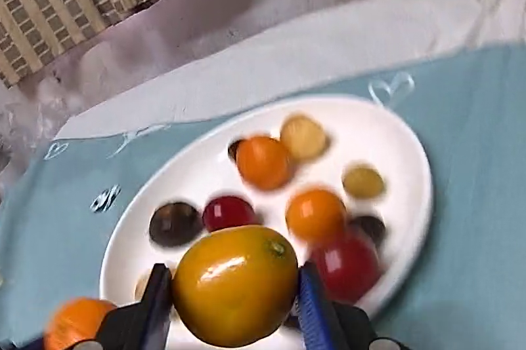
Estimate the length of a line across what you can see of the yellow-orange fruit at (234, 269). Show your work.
Actual span ≈ 3.9 cm
Edges: (228, 227), (245, 346)
Span in pixels = √((245 − 228)² + (346 − 227)²) = 120 px
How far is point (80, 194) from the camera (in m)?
0.505
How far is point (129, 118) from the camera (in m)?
0.643
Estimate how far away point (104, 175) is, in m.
0.506
